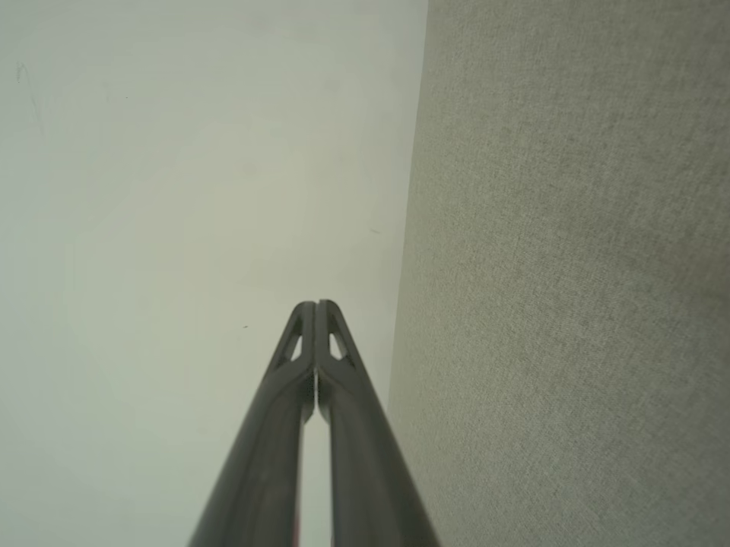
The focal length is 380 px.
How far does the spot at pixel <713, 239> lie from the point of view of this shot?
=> The range from the camera to the spot at pixel <713, 239> is 12.6 cm.
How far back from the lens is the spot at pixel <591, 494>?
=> From the viewpoint of this photo, the spot at pixel <591, 494> is 17.2 cm away.
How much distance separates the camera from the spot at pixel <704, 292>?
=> Seen from the camera, the spot at pixel <704, 292> lies at a depth of 12.9 cm.
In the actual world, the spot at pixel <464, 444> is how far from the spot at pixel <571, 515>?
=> Taking depth into account, the spot at pixel <464, 444> and the spot at pixel <571, 515> are 11.2 cm apart.
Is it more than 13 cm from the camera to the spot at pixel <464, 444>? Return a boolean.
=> true
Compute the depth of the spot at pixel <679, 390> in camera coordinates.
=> From the viewpoint of this photo, the spot at pixel <679, 390> is 13.6 cm away.
